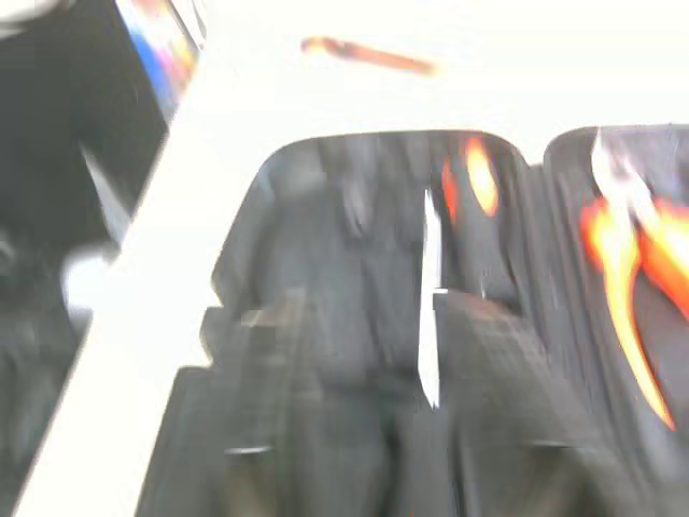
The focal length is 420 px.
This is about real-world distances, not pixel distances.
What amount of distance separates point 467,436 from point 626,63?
1.061ft

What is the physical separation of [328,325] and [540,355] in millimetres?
86

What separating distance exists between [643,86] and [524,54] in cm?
8.7

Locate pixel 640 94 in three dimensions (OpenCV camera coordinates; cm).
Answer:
(19.9, -10.9, 27.9)

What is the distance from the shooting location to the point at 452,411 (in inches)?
4.18

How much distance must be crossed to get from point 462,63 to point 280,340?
328 millimetres

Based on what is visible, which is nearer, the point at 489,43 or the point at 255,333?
the point at 255,333

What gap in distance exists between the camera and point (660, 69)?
0.292 meters

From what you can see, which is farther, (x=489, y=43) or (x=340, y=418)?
(x=489, y=43)

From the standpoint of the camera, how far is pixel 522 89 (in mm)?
299

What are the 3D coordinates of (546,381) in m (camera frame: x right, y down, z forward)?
(0.029, 0.018, 0.060)

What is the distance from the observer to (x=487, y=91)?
0.304 meters

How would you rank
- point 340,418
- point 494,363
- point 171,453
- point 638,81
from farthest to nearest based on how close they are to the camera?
point 638,81, point 171,453, point 340,418, point 494,363

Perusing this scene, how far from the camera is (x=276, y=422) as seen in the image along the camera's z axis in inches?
2.04

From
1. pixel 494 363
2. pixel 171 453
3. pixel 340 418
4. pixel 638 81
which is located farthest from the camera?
pixel 638 81

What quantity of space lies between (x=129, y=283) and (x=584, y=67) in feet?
1.120

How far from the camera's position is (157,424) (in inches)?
7.59

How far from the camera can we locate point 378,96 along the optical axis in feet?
1.054

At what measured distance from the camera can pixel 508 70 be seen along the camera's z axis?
0.315 m

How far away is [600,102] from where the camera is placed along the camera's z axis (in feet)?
0.916

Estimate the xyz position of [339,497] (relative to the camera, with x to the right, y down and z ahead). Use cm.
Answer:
(-0.1, 5.8, 10.2)

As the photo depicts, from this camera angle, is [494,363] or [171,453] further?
[171,453]

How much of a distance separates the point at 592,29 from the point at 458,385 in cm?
35.3
